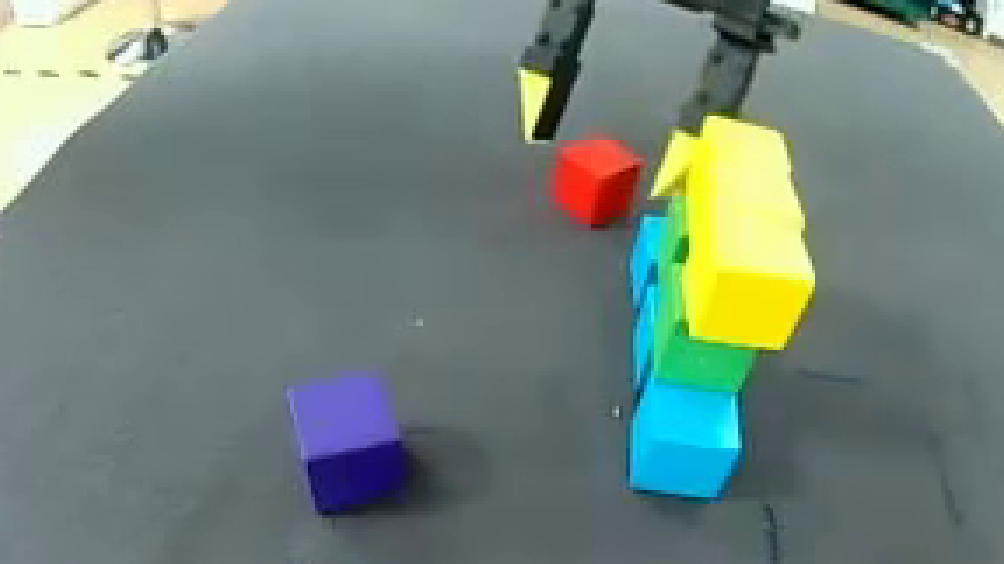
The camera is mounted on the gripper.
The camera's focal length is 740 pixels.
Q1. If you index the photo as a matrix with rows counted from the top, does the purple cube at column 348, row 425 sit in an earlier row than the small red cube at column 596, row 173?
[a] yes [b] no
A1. b

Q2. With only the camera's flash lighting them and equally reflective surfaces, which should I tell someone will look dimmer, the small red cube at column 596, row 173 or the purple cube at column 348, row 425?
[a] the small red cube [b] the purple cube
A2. a

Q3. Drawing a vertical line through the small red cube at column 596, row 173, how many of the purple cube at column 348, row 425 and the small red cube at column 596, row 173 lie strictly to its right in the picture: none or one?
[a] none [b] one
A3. a

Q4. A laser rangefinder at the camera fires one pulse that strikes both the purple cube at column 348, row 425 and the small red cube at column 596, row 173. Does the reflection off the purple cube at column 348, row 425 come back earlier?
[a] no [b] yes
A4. b

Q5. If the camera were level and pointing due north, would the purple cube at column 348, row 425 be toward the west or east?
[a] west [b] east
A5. a

